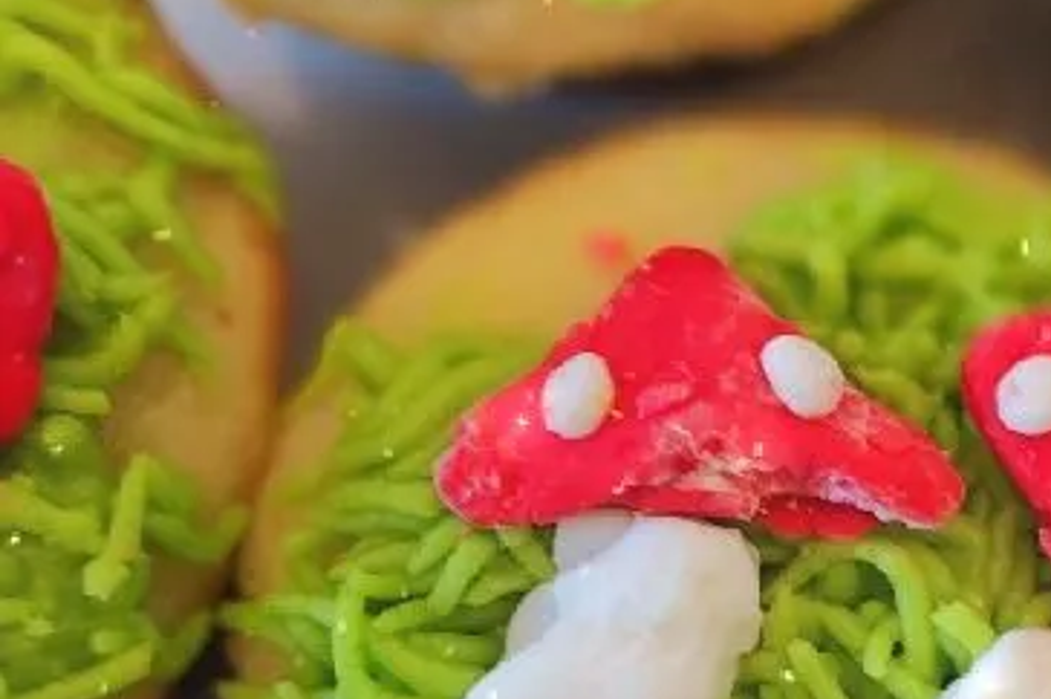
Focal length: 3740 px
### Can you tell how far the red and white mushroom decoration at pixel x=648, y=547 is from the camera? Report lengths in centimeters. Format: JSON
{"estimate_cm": 22.5}

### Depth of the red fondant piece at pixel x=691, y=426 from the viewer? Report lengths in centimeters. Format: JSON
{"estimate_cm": 22.5}

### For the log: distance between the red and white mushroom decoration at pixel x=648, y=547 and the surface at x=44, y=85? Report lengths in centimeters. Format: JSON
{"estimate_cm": 4.9}

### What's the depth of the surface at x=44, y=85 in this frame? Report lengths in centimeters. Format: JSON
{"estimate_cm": 23.7}

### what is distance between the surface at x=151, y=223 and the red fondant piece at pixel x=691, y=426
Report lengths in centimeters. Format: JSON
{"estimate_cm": 3.9}

